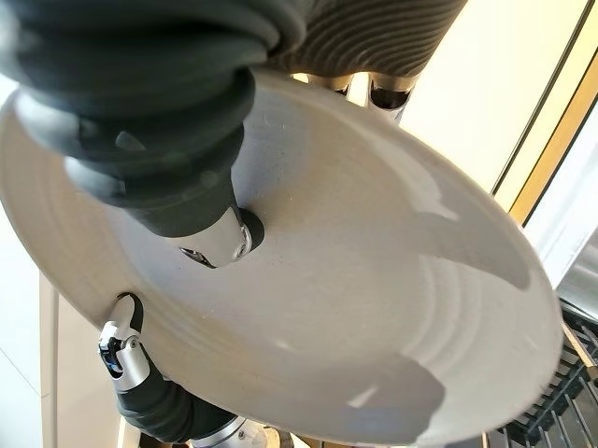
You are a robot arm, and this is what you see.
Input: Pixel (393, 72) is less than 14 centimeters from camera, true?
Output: yes
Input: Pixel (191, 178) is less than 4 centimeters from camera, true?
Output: no
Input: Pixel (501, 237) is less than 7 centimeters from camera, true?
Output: no
